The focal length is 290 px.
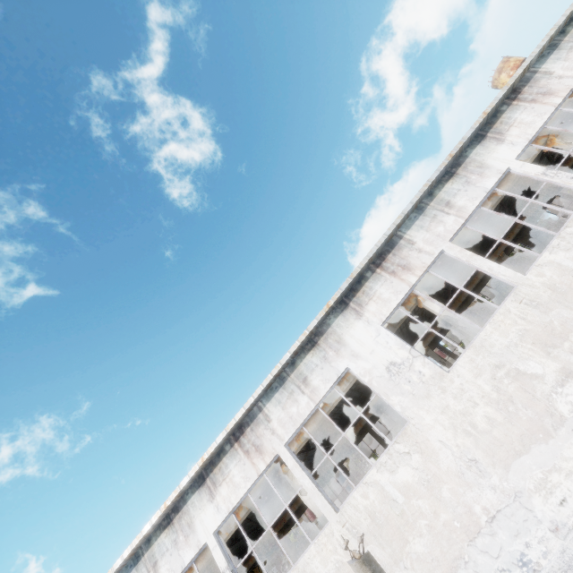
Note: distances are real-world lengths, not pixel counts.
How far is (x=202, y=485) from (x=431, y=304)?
12.3m

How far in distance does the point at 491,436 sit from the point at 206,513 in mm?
10230

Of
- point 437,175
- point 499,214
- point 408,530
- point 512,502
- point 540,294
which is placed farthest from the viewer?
point 437,175

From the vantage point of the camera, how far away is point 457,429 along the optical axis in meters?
8.65

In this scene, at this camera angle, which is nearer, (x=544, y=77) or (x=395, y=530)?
(x=395, y=530)

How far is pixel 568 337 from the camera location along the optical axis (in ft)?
27.5

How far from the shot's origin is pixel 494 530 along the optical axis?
7.54 metres

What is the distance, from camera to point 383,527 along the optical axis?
8508 mm

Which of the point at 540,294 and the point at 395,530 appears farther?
the point at 540,294

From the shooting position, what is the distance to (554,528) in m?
7.12

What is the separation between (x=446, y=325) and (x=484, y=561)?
21445 mm

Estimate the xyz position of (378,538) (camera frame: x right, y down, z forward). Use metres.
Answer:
(2.71, 7.45, 8.47)

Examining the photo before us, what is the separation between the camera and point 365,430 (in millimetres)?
25844

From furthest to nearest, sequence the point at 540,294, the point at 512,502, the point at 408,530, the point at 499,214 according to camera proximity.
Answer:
the point at 499,214 > the point at 540,294 > the point at 408,530 > the point at 512,502

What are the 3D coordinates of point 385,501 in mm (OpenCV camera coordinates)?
(3011, 6553, 8719)

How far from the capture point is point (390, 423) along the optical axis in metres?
79.9

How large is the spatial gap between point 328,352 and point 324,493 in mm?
4670

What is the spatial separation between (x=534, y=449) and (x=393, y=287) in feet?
19.9

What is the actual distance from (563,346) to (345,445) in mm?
19057

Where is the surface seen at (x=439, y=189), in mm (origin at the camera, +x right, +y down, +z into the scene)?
(6298, -4008, 11820)

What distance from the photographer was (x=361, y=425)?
76.9ft

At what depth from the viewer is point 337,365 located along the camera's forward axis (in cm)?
1085
